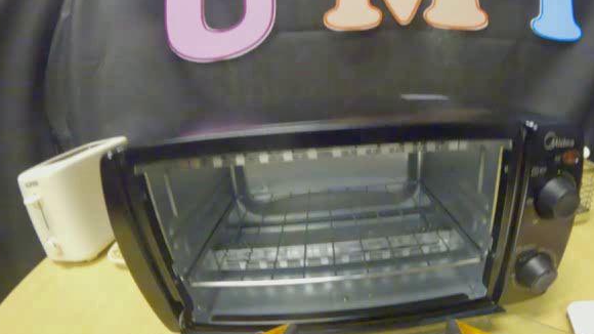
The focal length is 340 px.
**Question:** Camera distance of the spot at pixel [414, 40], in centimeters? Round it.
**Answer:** 62

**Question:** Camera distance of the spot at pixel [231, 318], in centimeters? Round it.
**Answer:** 23

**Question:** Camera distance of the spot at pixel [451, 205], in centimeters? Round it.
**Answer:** 31

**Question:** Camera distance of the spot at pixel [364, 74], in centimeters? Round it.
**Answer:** 66

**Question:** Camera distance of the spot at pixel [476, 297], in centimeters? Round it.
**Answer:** 22

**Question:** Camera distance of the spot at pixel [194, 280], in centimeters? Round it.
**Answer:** 24

